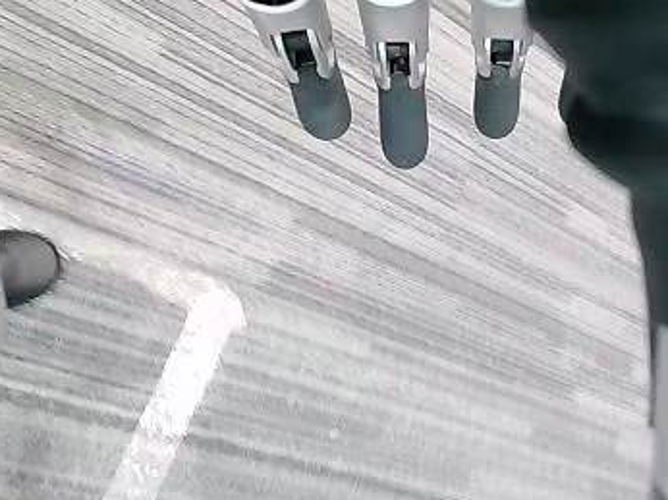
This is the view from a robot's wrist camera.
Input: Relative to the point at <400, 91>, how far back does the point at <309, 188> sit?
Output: 427mm
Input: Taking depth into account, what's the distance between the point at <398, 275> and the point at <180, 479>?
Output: 268mm
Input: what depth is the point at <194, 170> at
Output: 550mm
